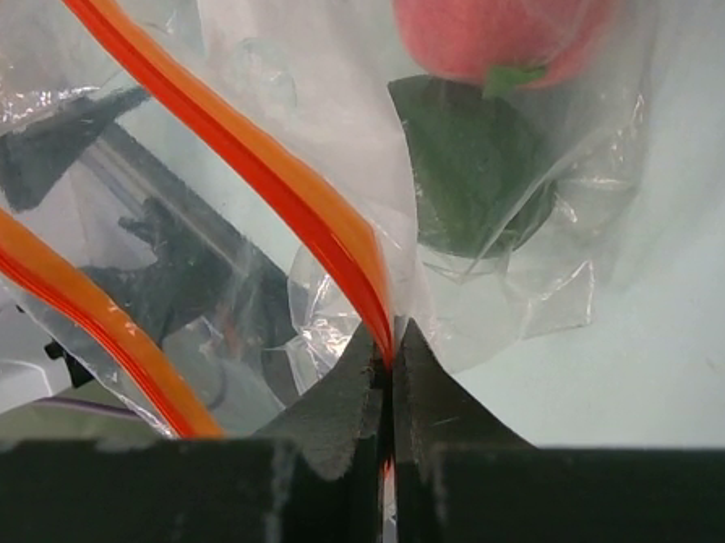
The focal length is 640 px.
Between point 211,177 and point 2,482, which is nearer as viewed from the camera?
point 2,482

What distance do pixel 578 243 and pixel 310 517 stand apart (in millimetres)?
252

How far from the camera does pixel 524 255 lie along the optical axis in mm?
293

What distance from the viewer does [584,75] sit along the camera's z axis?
0.232 m

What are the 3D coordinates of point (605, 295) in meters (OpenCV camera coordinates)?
(0.108, 0.011, 0.278)

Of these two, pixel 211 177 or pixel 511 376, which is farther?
pixel 211 177

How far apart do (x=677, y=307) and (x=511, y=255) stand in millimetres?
74

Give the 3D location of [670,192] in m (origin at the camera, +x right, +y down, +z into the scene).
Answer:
(0.117, -0.030, 0.234)

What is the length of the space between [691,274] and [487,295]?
0.338ft

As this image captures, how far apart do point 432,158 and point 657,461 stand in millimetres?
222

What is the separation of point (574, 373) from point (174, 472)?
1.001 feet

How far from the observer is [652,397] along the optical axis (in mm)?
283

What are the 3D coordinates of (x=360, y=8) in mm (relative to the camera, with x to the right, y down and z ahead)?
(-1, -126, 300)

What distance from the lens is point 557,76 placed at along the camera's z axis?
233 mm

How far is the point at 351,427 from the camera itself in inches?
3.26

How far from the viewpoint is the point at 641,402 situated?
0.949ft

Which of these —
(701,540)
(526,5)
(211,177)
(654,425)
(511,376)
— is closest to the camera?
(701,540)

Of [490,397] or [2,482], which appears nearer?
[2,482]

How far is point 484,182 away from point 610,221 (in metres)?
0.058

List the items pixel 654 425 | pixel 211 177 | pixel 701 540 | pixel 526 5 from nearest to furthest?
pixel 701 540 → pixel 526 5 → pixel 654 425 → pixel 211 177

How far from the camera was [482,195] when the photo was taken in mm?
250

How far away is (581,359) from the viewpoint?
0.305 m

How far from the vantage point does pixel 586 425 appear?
0.323 metres
